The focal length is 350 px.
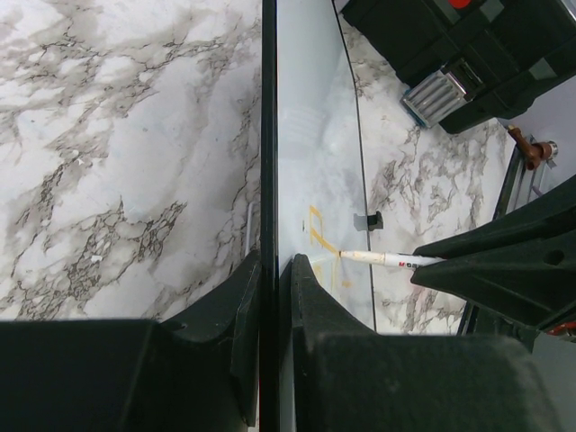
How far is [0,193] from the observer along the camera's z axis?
10.62 inches

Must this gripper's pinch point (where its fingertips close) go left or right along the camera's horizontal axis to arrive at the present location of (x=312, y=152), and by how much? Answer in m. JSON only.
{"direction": "right", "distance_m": 0.019}

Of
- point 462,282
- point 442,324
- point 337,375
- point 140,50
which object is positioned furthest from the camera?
point 442,324

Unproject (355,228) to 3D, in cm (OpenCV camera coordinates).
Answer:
(6.2, 0.7, 33.2)

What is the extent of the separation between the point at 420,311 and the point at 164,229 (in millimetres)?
331

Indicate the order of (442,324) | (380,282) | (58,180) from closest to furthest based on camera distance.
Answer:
(58,180) → (380,282) → (442,324)

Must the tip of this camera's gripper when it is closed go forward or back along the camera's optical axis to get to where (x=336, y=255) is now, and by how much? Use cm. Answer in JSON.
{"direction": "forward", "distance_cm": 8.5}

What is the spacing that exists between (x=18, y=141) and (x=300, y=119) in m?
0.249

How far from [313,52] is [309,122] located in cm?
6.4

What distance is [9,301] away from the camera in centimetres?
25.6

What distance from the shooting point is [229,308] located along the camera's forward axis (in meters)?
0.089

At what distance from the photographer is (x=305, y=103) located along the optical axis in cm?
19.6

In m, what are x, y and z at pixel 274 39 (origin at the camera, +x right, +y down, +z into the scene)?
(-0.007, -0.080, 0.154)

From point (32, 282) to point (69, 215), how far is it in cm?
5.8

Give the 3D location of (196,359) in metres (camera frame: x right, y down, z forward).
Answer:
(-0.012, 0.018, 0.046)

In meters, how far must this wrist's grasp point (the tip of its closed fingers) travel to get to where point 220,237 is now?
0.207

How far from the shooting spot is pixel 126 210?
311mm

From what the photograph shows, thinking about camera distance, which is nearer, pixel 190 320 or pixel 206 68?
pixel 190 320

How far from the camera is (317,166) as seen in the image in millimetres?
210

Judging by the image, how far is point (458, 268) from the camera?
215 millimetres

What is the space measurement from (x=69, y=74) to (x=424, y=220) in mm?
454

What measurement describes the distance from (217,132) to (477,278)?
282 millimetres

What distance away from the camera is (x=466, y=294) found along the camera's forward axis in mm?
228

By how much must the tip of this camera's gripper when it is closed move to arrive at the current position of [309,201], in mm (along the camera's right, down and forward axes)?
(16, -29, 34)

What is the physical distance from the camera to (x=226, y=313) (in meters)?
0.084

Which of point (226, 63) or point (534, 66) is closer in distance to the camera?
point (226, 63)

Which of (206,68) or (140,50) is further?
(206,68)
